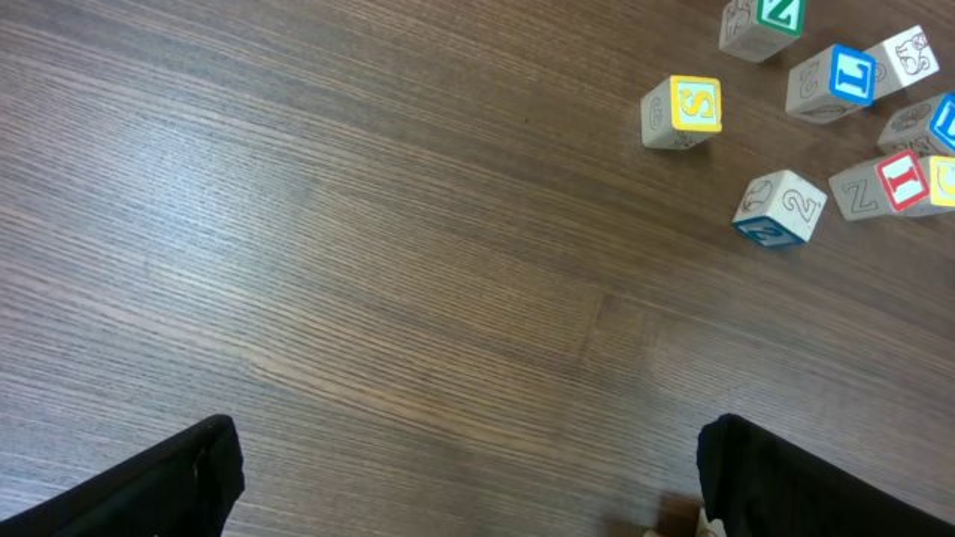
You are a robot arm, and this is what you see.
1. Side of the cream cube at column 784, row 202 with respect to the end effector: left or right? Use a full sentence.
The cream cube at column 784, row 202 lies to the gripper's right.
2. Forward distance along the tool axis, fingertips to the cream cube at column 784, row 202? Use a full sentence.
Measured along the approach axis, the fingertips are short of the cream cube at column 784, row 202 by 7.1 in.
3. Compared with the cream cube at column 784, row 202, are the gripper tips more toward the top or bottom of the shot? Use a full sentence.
The gripper tips are closer to the bottom edge than the cream cube at column 784, row 202.
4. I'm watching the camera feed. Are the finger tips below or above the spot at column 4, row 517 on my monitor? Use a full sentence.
The finger tips appear above the spot at column 4, row 517 in the camera image.
